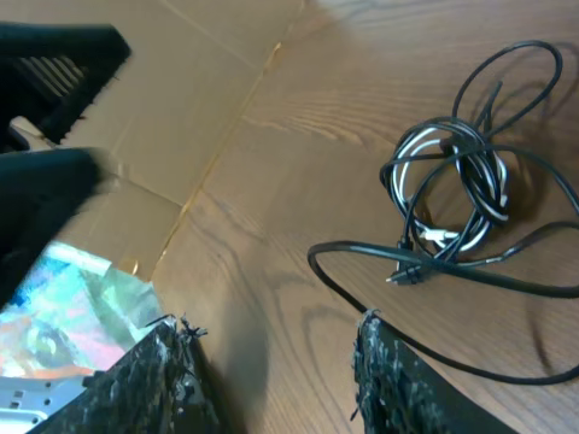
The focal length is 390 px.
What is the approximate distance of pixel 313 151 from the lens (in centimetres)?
61.0

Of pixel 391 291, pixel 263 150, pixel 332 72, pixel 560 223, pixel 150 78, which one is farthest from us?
pixel 150 78

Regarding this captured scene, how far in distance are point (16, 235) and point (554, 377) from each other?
30.2 cm

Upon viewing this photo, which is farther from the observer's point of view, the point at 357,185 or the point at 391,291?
the point at 357,185

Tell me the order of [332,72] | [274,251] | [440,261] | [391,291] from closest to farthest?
[440,261], [391,291], [274,251], [332,72]

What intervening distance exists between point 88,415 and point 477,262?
32.2cm

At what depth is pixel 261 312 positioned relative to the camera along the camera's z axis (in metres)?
0.534

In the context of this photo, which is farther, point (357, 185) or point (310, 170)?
point (310, 170)

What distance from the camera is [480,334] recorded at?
0.300m

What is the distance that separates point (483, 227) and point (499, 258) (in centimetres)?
2.7

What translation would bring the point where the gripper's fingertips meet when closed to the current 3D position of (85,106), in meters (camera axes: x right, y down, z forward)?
(-0.094, -0.090, 0.093)

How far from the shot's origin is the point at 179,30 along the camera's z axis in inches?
33.79

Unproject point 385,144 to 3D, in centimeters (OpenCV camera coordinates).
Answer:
(11.4, -8.8, 48.1)

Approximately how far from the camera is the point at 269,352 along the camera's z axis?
1.585 feet

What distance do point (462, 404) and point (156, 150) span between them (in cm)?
93.2

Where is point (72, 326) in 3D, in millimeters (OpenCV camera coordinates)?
(-551, 278, 953)

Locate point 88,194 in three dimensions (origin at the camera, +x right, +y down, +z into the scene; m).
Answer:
(-0.067, -0.007, 0.126)

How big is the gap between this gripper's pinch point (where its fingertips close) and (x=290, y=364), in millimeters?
376

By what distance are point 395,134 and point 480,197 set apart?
0.180m

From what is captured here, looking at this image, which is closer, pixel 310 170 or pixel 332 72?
pixel 310 170

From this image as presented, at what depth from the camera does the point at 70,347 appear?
96.2 centimetres

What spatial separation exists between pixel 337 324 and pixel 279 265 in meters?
0.153

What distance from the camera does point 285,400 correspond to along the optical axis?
0.427 m

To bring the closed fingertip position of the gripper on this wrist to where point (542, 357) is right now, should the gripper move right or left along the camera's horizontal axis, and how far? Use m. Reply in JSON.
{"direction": "right", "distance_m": 0.170}

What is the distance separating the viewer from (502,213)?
314 mm

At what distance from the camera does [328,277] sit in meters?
0.457

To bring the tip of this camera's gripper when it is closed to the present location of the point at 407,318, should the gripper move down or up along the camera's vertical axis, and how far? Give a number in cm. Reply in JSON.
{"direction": "down", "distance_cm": 5.6}
